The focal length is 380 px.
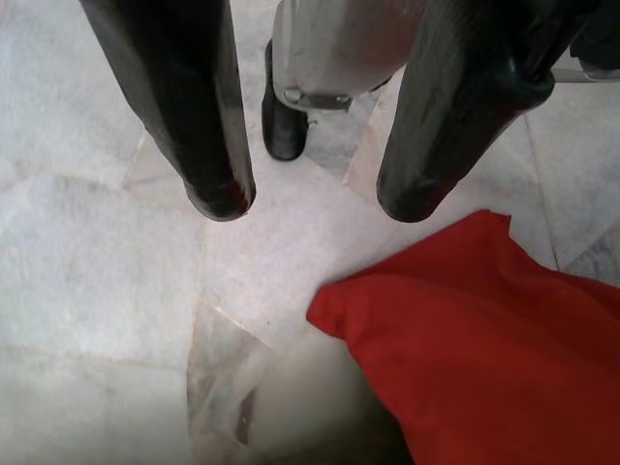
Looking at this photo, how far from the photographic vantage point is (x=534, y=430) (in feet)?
0.91

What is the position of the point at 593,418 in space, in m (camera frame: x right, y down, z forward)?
(0.188, 0.125, 0.259)

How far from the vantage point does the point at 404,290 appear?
504mm

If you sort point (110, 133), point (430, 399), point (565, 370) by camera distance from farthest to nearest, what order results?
point (110, 133), point (430, 399), point (565, 370)

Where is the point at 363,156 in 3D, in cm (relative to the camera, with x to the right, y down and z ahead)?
(8.3, -12.5, 63.5)

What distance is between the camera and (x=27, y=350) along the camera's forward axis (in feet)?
1.95

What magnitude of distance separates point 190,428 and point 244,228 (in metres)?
0.35

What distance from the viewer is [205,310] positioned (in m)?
0.62

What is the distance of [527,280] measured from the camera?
477 millimetres

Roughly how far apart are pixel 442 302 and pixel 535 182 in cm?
39.0

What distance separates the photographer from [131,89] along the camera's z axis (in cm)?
5.9

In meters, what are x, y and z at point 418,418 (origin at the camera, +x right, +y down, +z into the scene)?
(0.105, 0.186, 0.383)

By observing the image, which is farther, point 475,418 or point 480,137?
point 475,418

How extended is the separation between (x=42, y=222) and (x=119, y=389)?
29.1 cm

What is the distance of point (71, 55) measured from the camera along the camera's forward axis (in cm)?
56.4

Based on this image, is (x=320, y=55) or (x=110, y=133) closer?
(x=320, y=55)

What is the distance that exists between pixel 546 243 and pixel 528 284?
0.918 feet

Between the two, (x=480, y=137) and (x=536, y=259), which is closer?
(x=480, y=137)

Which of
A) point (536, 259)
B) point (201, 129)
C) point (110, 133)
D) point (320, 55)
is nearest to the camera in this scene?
point (201, 129)

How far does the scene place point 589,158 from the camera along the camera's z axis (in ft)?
2.29

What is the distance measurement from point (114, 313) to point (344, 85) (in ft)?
1.80

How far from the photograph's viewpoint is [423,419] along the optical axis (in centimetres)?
37.6

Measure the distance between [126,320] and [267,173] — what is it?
0.32m
